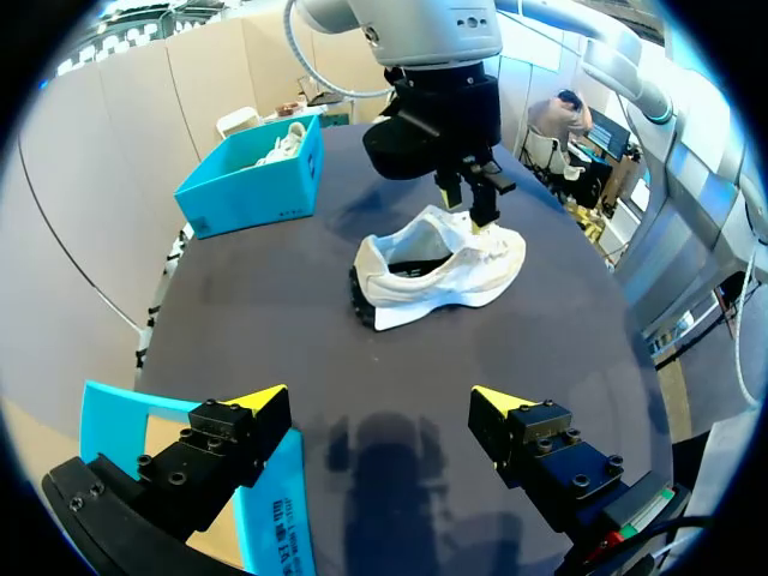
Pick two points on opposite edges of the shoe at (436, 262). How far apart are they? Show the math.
Real size ≈ 13.0 cm
Endpoints: (424, 210), (446, 304)
Size in the image = √((446 - 424)² + (304 - 210)²) = 97 px
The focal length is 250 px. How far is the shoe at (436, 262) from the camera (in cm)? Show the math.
Distance from the camera = focal length · real size / size in the image = 250 · 13.0 / 97 = 33.5 cm
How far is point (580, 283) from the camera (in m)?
0.381
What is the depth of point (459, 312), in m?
0.358
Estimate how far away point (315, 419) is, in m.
0.276
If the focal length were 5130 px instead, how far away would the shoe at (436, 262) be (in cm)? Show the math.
Distance from the camera = focal length · real size / size in the image = 5130 · 13.0 / 97 = 687.5 cm
